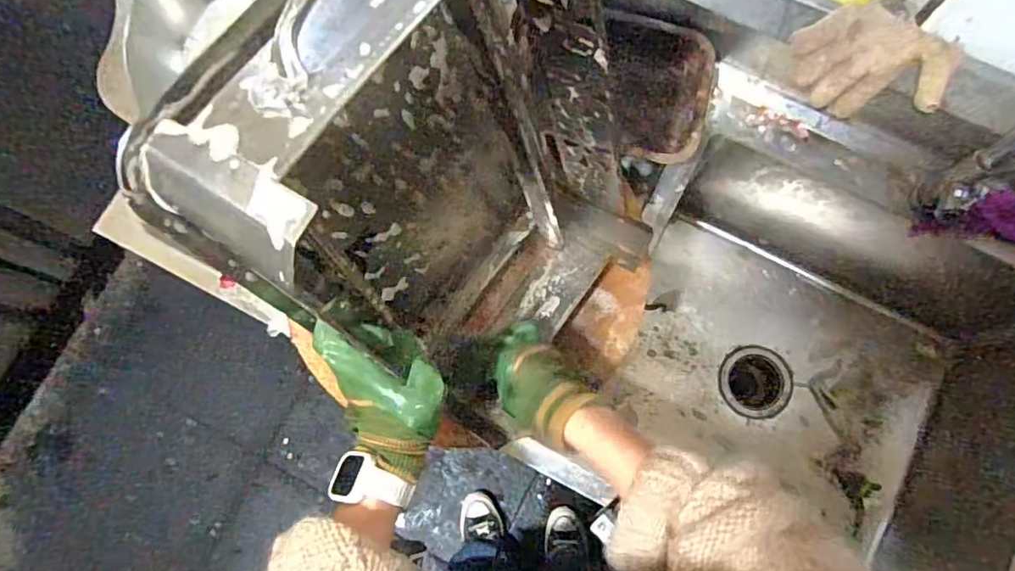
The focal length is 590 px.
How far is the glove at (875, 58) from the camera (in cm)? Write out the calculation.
Edge pixels: (786, 65), (961, 55)
Physical size ≈ 19.5 cm
Size in pixels = √((961 − 786)² + (65 − 55)²) = 175 px
Depth = focal length × physical size / size in pixels = 590 × 19.5 / 175 = 65.7 cm
